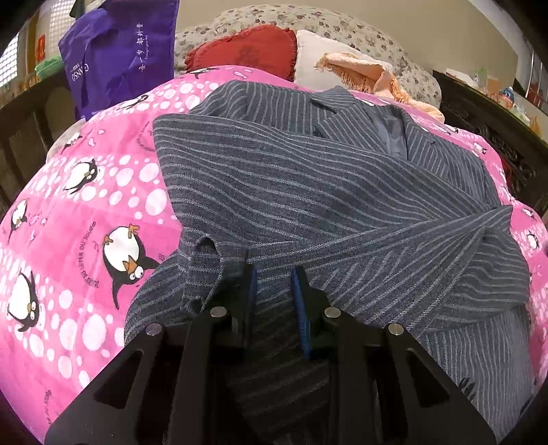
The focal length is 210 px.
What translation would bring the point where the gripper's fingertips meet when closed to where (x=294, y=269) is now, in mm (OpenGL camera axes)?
(12, 11, 19)

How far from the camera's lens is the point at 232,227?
0.381 feet

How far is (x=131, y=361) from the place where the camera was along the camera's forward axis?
4.7 cm

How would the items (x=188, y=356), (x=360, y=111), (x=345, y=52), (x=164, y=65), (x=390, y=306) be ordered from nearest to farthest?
(x=188, y=356) → (x=390, y=306) → (x=360, y=111) → (x=164, y=65) → (x=345, y=52)

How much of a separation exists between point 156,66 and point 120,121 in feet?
1.095

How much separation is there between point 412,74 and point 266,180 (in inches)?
41.24

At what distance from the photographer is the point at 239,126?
136 millimetres

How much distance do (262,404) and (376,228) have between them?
0.127 metres

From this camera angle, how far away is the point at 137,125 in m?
0.186

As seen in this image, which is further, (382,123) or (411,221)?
(382,123)

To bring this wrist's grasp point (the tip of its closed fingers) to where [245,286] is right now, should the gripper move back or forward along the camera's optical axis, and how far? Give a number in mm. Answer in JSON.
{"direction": "back", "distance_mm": 38}

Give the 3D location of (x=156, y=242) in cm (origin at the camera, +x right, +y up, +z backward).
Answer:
(-7.6, -1.2, -12.5)

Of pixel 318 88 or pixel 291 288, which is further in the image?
pixel 318 88

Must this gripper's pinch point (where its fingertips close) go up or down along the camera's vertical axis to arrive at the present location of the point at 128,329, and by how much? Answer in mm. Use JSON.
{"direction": "down", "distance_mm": 19}

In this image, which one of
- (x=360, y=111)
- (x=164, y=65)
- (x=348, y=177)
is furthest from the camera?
(x=164, y=65)

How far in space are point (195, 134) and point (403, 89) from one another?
0.768 meters

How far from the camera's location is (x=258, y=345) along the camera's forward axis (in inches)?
3.53

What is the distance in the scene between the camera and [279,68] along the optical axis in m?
0.581

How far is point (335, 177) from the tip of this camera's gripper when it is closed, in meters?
0.079

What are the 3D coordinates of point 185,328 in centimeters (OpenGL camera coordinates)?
(-3.3, -4.0, -6.9)

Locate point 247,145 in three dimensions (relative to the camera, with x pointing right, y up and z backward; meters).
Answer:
(-0.016, 0.052, -0.134)

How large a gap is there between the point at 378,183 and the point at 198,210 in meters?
0.125

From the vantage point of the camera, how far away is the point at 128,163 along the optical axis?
15.8 cm

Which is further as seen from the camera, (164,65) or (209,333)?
(164,65)

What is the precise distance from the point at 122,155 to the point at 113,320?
0.155 metres

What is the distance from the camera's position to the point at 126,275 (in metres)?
0.107

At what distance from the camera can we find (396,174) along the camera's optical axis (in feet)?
0.477
